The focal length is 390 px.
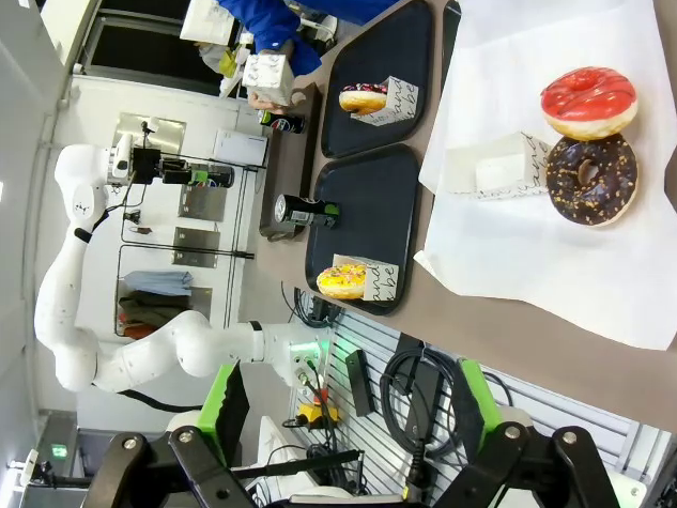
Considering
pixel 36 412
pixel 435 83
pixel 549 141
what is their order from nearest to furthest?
1. pixel 549 141
2. pixel 435 83
3. pixel 36 412

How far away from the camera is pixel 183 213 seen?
13.710ft

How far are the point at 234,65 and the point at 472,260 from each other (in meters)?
3.126

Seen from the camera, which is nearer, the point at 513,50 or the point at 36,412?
the point at 513,50

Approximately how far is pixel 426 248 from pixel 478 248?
0.076 metres

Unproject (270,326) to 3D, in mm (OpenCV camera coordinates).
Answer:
(-188, 200, 1041)

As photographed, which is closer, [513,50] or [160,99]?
[513,50]

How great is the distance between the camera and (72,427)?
352.9cm

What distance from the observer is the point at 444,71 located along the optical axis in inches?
19.49

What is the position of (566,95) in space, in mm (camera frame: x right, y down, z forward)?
(191, -134, 267)

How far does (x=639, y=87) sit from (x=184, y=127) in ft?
15.103

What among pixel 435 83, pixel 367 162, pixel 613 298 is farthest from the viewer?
pixel 367 162

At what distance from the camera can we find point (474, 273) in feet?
1.308

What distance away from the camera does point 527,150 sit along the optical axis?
315 millimetres

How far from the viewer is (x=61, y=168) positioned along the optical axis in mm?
661

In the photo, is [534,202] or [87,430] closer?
[534,202]

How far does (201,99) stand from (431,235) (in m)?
4.497

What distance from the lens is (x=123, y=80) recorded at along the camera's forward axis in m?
3.827

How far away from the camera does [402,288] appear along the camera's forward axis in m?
0.537

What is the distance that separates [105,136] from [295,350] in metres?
4.096

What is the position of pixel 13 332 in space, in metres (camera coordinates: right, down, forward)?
(-3.380, 0.791, 2.937)

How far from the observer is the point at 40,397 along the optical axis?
3.520m

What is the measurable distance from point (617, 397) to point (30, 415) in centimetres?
511.9
